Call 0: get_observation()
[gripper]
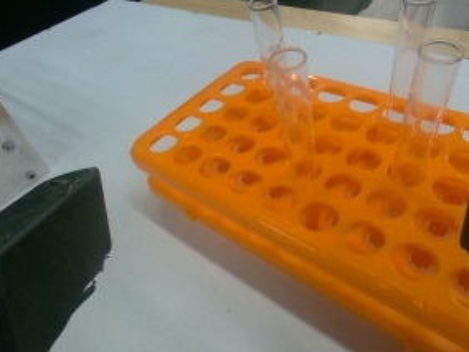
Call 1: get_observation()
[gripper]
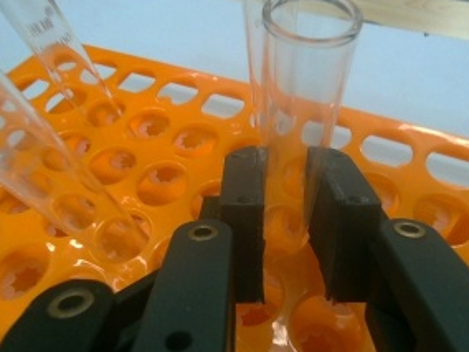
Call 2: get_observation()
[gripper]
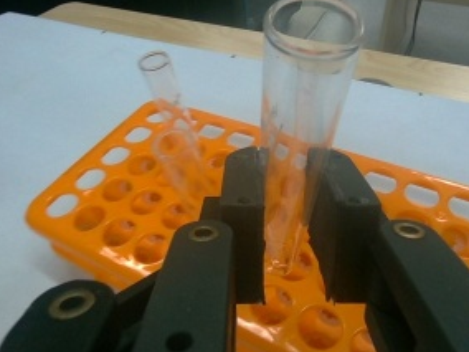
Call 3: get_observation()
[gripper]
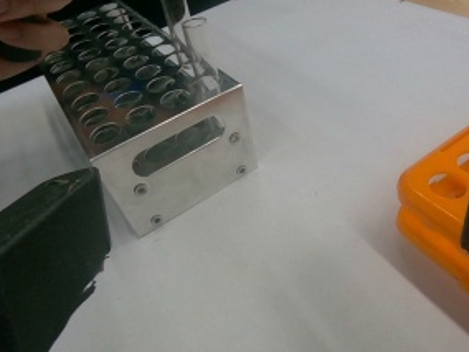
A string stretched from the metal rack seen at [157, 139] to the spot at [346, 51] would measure 9.8 in.
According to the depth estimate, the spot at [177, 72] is 9.9 in from the camera.
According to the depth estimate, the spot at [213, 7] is 20.5 in from the camera.
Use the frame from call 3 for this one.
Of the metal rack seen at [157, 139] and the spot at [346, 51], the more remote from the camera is the spot at [346, 51].
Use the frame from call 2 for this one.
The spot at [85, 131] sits 13.5 in from the camera.
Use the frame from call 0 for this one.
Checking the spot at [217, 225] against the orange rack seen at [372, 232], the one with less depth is the orange rack seen at [372, 232].
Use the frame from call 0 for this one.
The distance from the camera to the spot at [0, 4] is 27.5 in.
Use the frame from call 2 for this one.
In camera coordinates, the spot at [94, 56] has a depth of 17.4 in.
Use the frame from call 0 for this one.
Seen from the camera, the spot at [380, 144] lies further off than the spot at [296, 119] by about 1.7 in.
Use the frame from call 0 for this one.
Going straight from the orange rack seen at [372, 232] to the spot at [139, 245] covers 5.8 in.
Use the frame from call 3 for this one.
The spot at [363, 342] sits 6.8 in from the camera.
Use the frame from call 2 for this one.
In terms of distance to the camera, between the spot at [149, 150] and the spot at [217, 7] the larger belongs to the spot at [217, 7].
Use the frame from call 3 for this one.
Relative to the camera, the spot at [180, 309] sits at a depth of 8.2 in.
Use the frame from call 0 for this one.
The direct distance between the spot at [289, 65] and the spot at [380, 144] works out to 3.5 in.
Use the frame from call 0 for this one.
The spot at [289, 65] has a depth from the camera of 5.4 in.
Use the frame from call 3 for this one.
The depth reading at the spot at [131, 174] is 8.7 in.
